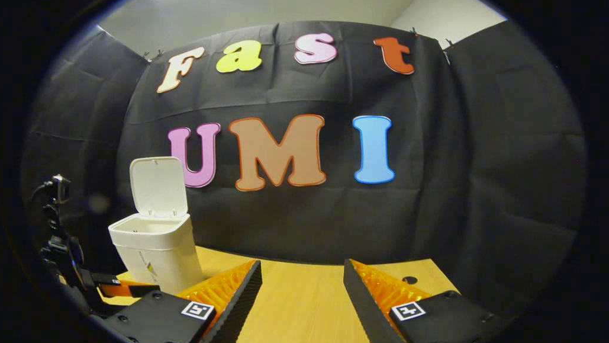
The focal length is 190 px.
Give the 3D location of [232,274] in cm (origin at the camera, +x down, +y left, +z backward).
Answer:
(7.8, 4.9, -10.8)

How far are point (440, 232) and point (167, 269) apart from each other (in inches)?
36.41

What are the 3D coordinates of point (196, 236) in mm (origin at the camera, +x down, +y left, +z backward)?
(328, 501, -754)

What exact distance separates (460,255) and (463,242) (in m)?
0.074

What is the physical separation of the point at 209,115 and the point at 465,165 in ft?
3.687

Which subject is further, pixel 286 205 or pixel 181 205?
pixel 286 205

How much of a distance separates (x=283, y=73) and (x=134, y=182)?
2.367ft

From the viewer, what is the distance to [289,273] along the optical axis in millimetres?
566

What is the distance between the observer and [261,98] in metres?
0.732

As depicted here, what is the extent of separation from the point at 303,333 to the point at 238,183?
0.619m

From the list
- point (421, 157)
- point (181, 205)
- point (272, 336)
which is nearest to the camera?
point (272, 336)

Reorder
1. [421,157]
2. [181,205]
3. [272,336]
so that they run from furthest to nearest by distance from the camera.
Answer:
1. [421,157]
2. [181,205]
3. [272,336]

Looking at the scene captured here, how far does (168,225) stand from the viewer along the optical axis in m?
0.429

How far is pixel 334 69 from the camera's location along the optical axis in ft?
2.266

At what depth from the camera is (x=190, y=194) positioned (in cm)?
76.0

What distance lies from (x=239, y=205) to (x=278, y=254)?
272mm

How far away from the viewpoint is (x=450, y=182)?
62.3cm

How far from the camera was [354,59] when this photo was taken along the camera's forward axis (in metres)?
0.688

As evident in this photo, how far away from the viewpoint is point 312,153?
2.260 feet

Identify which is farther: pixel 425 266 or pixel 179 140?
pixel 179 140

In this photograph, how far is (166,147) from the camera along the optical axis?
76.9 centimetres

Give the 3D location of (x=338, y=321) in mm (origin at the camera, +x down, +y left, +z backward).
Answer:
(386, -82, -315)

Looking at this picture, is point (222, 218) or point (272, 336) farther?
point (222, 218)
